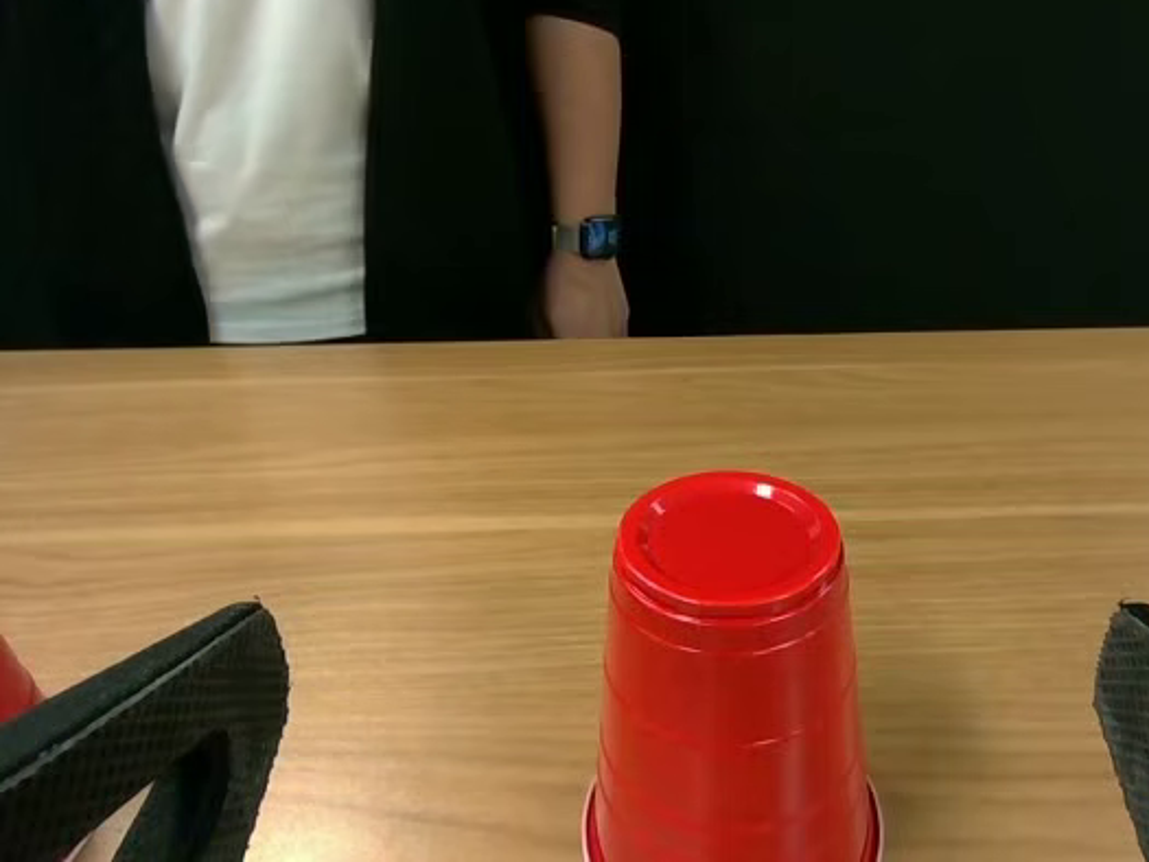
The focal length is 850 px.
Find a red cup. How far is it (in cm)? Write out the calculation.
Location: (732, 751)
Endpoints: (605, 667), (854, 667)
Size in pixels = 854 − 605 = 249 px
Real size ≈ 6.8 cm
Depth = focal length × real size / size in pixels = 850 × 6.8 / 249 = 23.2 cm
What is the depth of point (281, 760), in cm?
30.2
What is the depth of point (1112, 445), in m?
0.483
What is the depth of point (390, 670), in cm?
34.1
